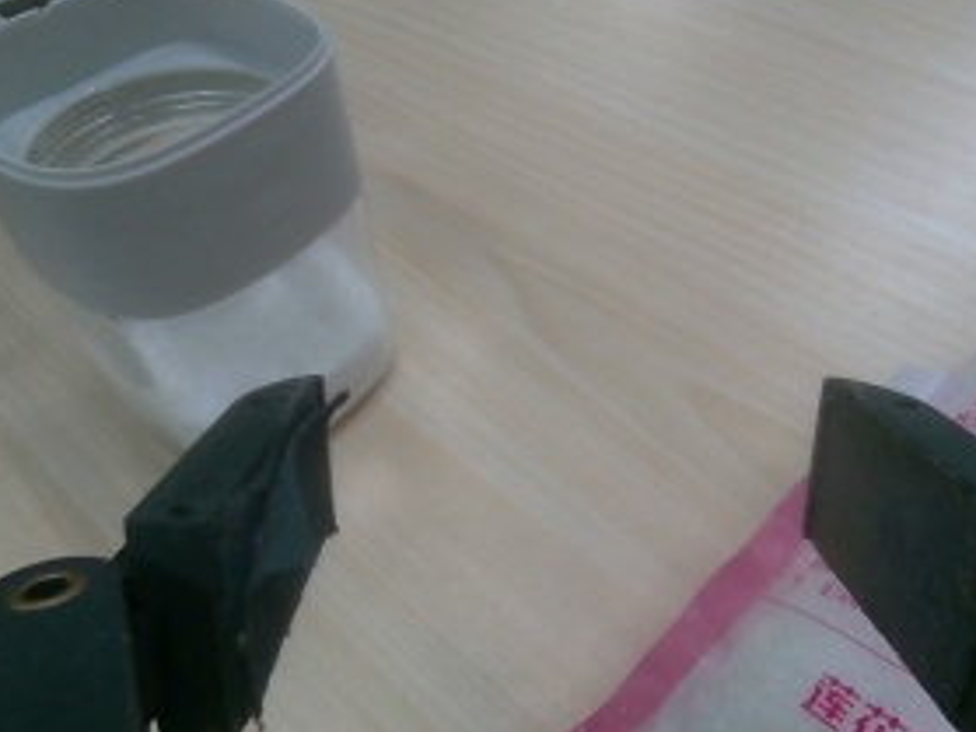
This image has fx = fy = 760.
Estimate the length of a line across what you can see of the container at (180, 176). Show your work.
Physical size ≈ 7.7 cm
Opposite edges: (3, 226), (284, 0)
Apparent size = √((284 − 3)² + (226 − 0)²) = 361 px
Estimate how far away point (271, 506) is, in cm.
7.5
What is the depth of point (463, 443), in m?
0.220
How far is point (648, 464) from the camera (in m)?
0.214
